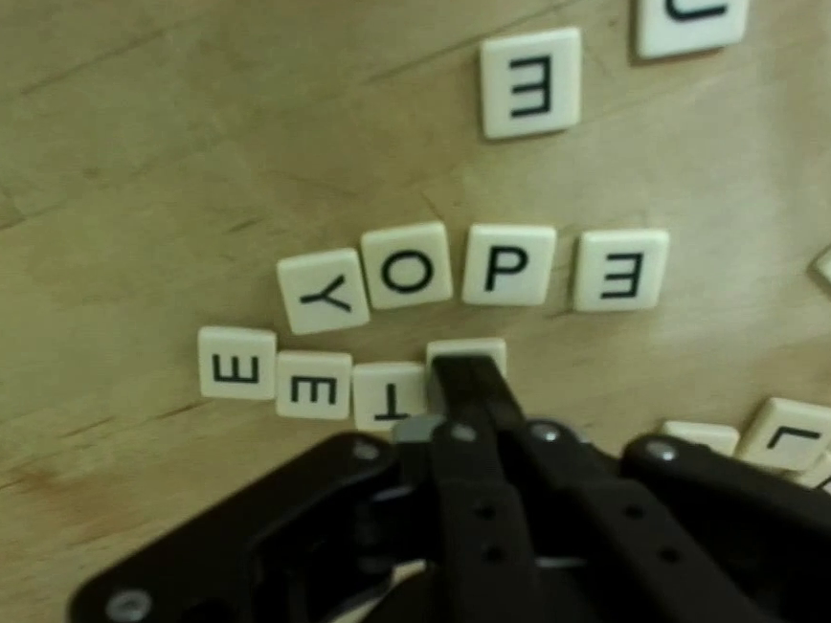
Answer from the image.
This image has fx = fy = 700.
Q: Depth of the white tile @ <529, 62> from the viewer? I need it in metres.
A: 0.135
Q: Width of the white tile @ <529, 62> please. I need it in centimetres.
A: 1.9
